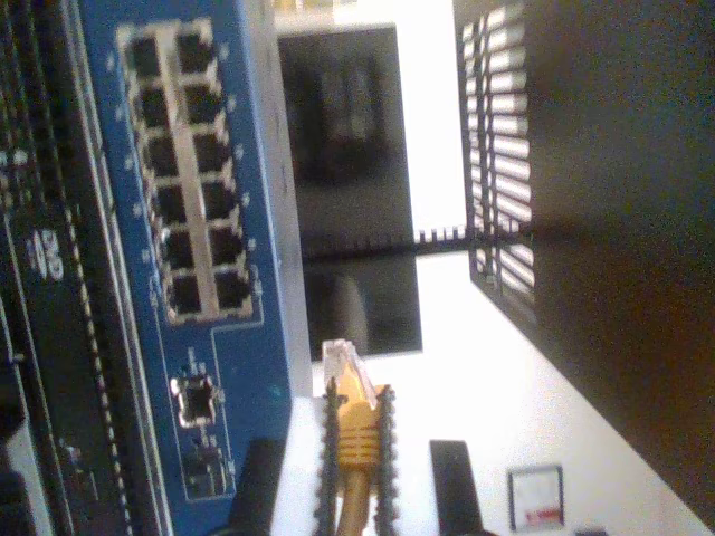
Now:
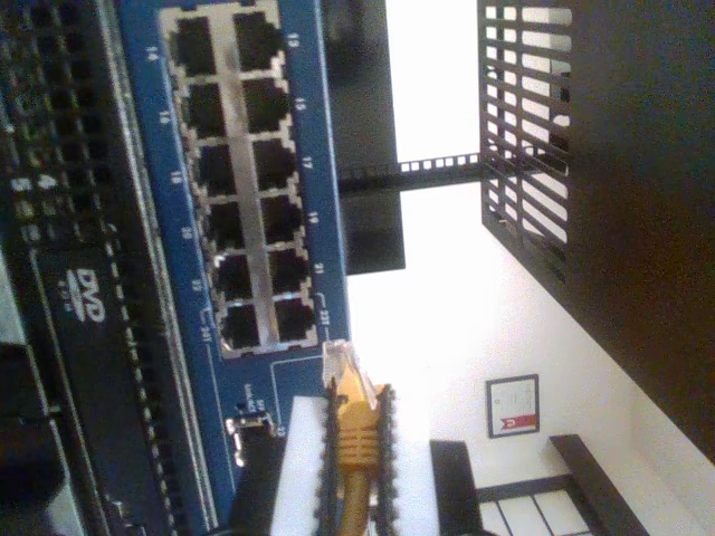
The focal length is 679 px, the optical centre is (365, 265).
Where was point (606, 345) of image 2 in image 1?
[567, 374]
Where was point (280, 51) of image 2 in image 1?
[214, 59]
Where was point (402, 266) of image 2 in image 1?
[420, 349]
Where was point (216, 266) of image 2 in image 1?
[162, 239]
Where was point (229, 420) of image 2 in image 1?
[174, 380]
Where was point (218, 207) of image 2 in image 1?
[164, 188]
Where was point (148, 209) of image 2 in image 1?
[103, 185]
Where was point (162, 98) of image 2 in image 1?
[117, 96]
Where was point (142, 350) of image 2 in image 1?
[94, 305]
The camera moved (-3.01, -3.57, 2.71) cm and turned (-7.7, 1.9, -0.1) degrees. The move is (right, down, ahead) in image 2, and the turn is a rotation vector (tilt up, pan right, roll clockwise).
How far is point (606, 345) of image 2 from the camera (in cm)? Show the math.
Match in image 1: (567, 374)
Lens distortion: small
With the camera's turn undone = (567, 374) rotated by (7.7, -1.9, 0.1) degrees = (540, 282)
Parallax in x = 540 − 606 = -66 px
Pixels from centre = 540 − 365 = 175 px
Depth = (focal length × move right − pixels from centre × move ahead) ÷ parallax = (679 × (-3.01) − 175 × 2.71) ÷ (-66) = (-2043.79 − 474.25) ÷ (-66) = -2518.04 ÷ (-66) = 38.2 cm
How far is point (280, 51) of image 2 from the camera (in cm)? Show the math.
Match in image 1: (214, 59)
Lens distortion: small
With the camera's turn undone = (214, 59) rotated by (7.7, -1.9, 0.1) degrees = (182, -48)
Parallax in y = -48 − 51 = -99 px
Pixels from centre = -48 − 265 = -313 px
Depth = (focal length × move down − pixels from centre × move ahead) ÷ parallax = (679 × (-3.57) − (-313) × 2.71) ÷ (-99) = (-2424.03 − (-848.23)) ÷ (-99) = -1575.8 ÷ (-99) = 15.9 cm
